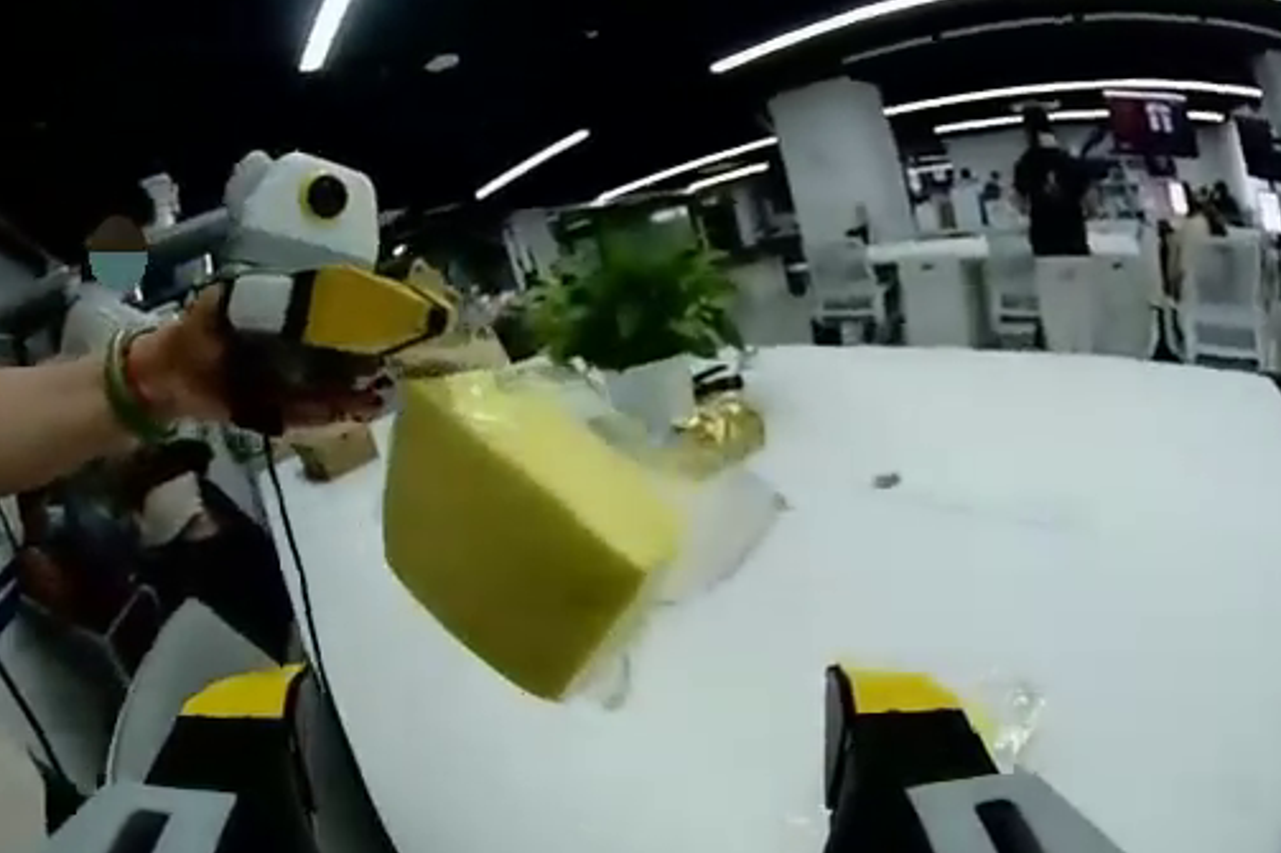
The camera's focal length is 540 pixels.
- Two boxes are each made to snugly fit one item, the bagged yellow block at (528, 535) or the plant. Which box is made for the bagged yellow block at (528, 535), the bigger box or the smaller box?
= the smaller box
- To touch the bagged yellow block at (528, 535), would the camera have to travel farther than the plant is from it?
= no
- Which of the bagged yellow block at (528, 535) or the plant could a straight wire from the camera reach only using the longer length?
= the plant
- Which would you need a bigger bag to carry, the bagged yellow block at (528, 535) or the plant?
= the plant
